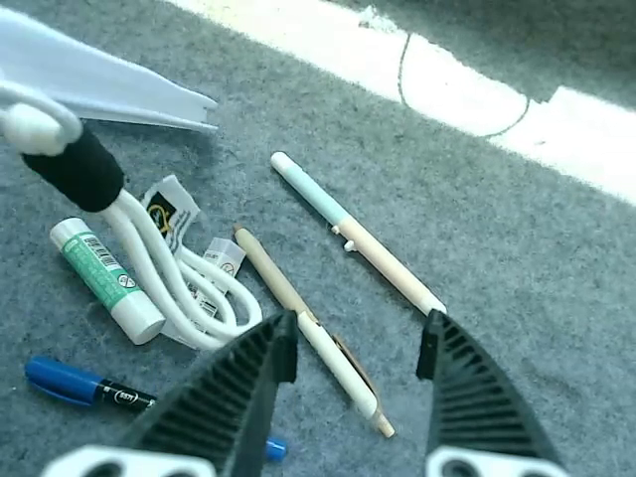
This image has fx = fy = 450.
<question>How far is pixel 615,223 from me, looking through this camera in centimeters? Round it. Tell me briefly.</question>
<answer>It's about 28 cm away.</answer>
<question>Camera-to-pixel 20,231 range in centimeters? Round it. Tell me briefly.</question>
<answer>Roughly 27 cm from the viewpoint.</answer>
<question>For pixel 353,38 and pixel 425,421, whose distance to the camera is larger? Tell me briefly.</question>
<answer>My answer is pixel 353,38.</answer>
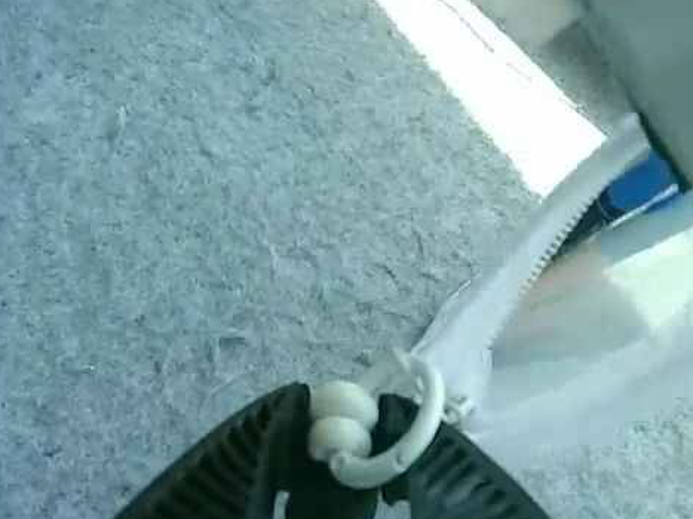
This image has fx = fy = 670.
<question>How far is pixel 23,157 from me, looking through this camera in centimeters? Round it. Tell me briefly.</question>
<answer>It's about 31 cm away.</answer>
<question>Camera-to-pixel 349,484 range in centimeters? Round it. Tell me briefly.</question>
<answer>Roughly 11 cm from the viewpoint.</answer>
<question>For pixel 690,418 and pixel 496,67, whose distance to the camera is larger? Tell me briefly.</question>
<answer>My answer is pixel 496,67.</answer>
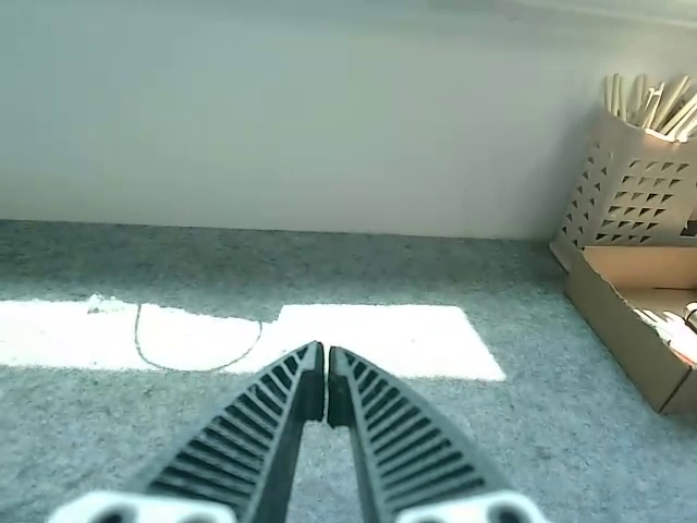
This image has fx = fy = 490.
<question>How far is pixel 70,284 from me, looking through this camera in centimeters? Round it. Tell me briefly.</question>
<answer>It's about 41 cm away.</answer>
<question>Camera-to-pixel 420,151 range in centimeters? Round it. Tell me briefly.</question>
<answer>Roughly 48 cm from the viewpoint.</answer>
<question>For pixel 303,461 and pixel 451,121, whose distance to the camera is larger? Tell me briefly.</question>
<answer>My answer is pixel 451,121.</answer>
